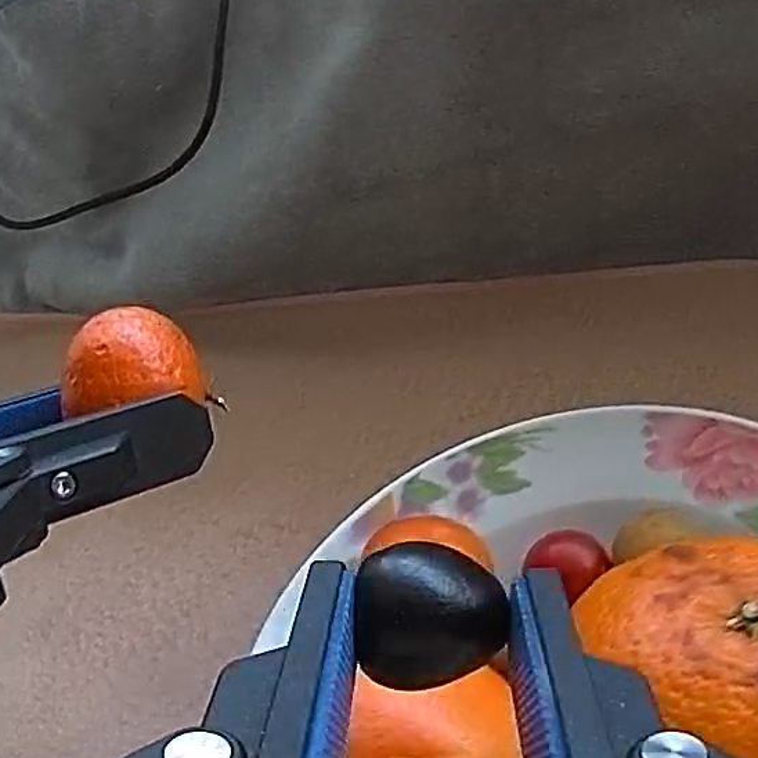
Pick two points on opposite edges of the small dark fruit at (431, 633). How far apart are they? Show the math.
Physical size ≈ 2.2 cm
Endpoints: (431, 541), (431, 688)
Apparent size = 688 - 541 = 147 px
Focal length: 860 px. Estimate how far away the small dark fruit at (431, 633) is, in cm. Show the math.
Distance from the camera = focal length * physical size / apparent size = 860 * 2.2 / 147 = 12.9 cm
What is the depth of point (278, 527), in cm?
29.6
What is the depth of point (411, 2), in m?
0.264
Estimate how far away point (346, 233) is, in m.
0.330
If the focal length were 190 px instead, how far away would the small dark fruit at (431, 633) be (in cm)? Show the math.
Distance from the camera = focal length * physical size / apparent size = 190 * 2.2 / 147 = 2.8 cm
